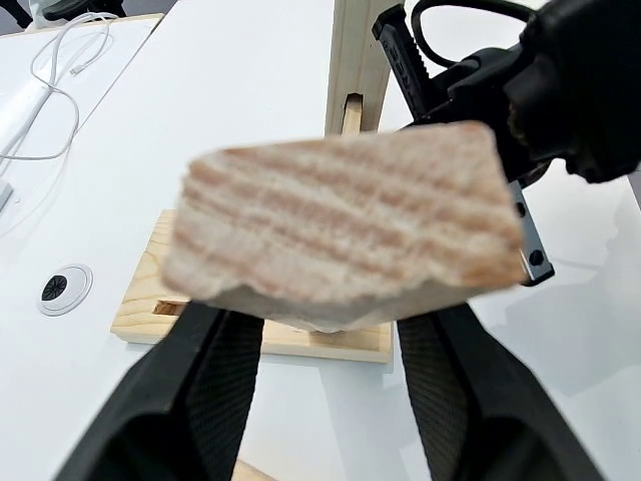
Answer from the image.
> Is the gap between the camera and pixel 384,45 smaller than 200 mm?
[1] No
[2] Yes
[2] Yes
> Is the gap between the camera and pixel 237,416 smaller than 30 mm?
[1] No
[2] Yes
[1] No
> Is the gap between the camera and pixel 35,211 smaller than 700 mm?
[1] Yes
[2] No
[1] Yes
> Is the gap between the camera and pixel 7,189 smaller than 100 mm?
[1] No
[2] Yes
[1] No
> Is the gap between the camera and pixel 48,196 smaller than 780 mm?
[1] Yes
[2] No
[1] Yes
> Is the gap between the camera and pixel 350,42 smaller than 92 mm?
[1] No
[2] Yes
[1] No
